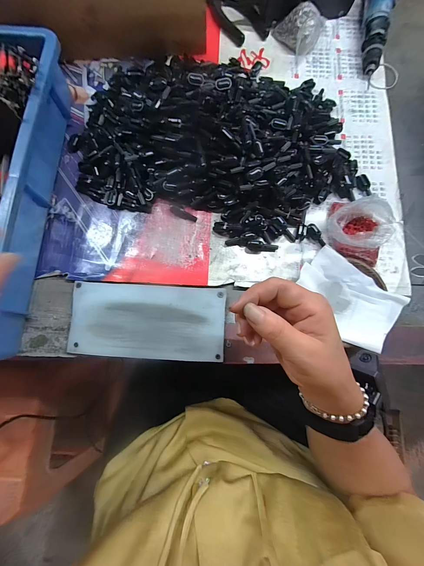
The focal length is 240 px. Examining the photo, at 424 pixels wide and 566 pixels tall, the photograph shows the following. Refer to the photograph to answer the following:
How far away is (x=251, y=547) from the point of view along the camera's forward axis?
0.214m

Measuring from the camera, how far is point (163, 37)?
1.275 ft

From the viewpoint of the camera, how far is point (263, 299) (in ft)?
0.661

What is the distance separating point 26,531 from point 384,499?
118.5 cm

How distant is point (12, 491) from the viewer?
444mm

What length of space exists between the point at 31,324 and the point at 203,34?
1.653 feet

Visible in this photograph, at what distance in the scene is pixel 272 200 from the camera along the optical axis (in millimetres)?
335

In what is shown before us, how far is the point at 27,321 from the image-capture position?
321 mm

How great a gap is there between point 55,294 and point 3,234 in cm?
9.6

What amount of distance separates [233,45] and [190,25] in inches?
3.13

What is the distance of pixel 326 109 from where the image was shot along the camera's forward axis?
39.1 centimetres

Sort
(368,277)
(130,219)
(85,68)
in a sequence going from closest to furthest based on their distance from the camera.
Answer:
(368,277)
(130,219)
(85,68)

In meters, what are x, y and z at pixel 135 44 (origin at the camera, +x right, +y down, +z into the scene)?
(-0.124, -0.387, 0.397)

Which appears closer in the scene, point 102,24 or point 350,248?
point 350,248

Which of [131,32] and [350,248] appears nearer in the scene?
[350,248]

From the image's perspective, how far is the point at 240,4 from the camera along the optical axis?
40.1 cm

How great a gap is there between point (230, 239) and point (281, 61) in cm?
33.2

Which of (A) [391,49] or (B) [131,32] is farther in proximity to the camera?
(A) [391,49]

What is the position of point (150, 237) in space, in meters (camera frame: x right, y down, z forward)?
(-0.087, -0.065, 0.346)

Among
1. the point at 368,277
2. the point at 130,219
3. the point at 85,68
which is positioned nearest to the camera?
the point at 368,277

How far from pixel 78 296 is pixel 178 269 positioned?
135 mm

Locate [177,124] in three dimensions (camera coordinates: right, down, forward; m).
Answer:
(-0.046, -0.211, 0.326)

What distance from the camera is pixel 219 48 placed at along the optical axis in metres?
0.410
